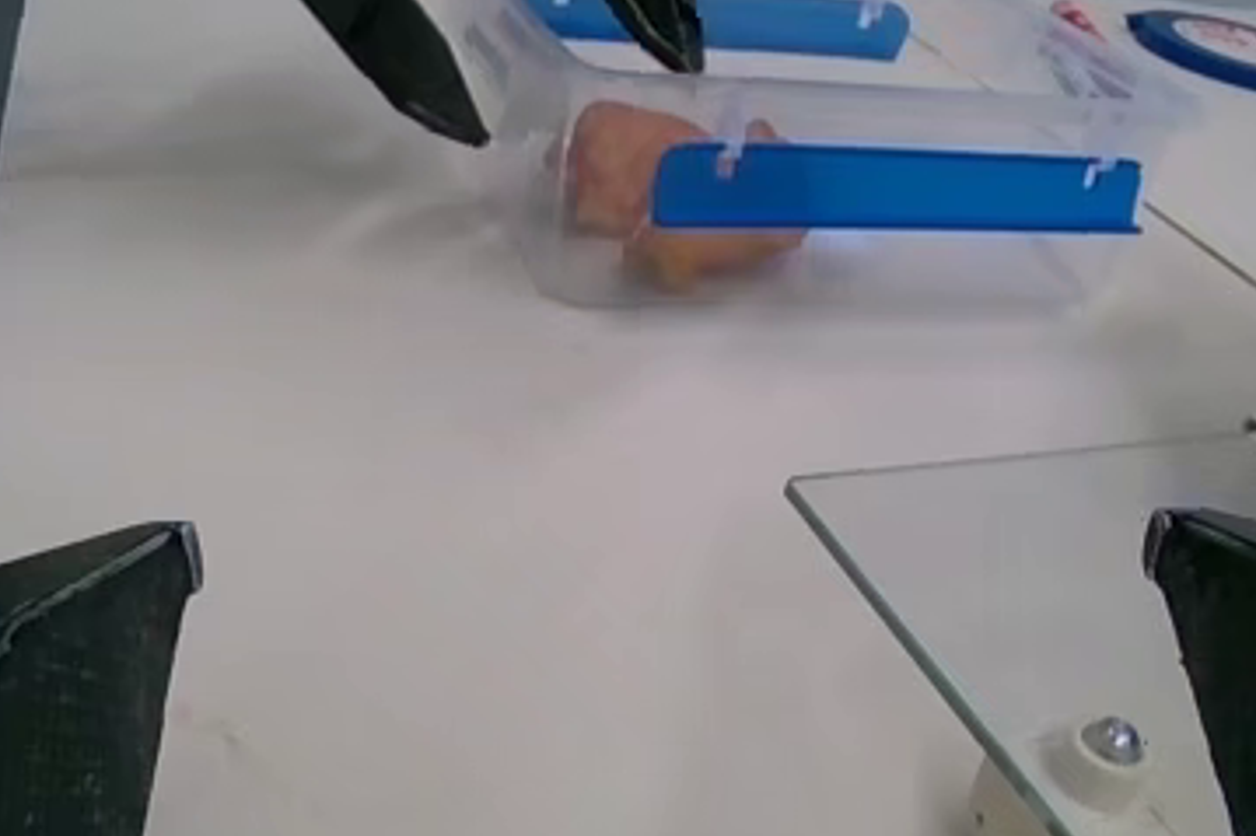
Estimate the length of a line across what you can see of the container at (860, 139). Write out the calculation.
Real size ≈ 18.2 cm
Opposite edges: (487, 115), (1144, 158)
Apparent size = sqrt((1144 - 487)^2 + (158 - 115)^2) = 658 px
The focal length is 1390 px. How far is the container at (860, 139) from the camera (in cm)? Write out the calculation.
Distance = focal length * real size / apparent size = 1390 * 18.2 / 658 = 38.4 cm
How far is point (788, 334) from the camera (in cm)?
37.3
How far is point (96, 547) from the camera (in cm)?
9.0
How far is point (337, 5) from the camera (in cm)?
35.5
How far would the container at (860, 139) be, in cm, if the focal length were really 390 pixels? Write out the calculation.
Distance = focal length * real size / apparent size = 390 * 18.2 / 658 = 10.8 cm
